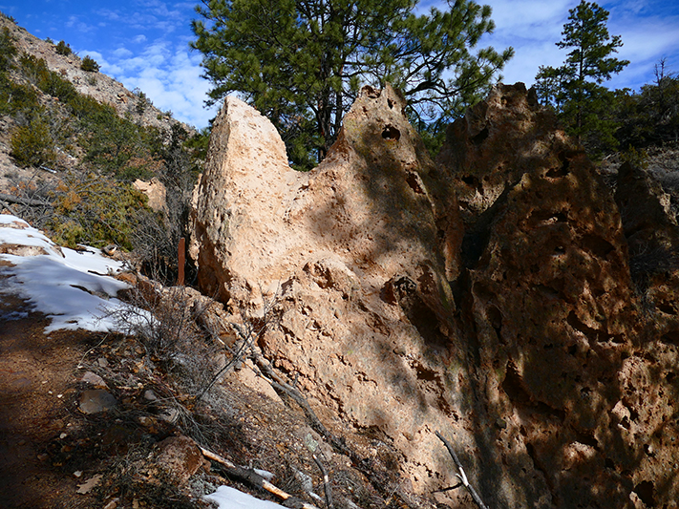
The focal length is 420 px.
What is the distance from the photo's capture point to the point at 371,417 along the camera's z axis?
135 inches

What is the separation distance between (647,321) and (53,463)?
5.51 m

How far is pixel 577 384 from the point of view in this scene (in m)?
4.09

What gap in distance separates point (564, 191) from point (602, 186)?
1.59 feet

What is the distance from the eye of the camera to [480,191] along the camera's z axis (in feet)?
16.7

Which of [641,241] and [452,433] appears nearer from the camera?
[452,433]

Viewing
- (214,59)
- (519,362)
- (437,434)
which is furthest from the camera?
(214,59)

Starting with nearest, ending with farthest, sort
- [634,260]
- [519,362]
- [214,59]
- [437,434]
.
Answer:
[437,434] < [519,362] < [634,260] < [214,59]

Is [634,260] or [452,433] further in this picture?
[634,260]

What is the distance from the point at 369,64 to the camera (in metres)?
10.3

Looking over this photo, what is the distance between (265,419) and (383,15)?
1039cm

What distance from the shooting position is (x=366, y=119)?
4344 mm

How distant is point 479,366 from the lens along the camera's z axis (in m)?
3.85

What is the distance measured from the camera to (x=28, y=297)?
12.7 ft

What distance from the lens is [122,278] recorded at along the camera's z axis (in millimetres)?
5575

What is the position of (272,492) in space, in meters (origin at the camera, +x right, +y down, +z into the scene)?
(-0.37, 1.32, 2.31)

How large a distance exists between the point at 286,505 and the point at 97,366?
1544mm

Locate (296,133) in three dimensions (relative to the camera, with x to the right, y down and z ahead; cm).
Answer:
(-115, -325, 1112)

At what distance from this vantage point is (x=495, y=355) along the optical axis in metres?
3.91

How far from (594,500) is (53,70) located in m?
37.6

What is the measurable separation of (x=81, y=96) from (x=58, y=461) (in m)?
30.0

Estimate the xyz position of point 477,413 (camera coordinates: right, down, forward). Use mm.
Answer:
(1234, 1413, 3701)

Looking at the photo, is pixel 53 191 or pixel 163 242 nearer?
pixel 163 242
